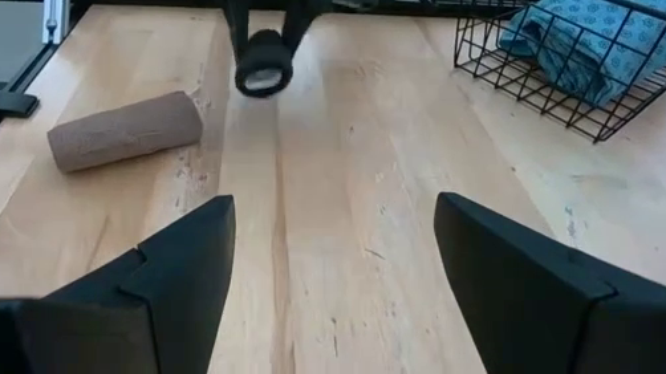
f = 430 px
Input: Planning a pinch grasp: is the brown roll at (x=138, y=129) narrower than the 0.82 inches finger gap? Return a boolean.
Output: False
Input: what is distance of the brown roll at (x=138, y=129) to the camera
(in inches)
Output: 12.5 inches.
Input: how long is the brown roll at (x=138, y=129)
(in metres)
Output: 0.105 metres.
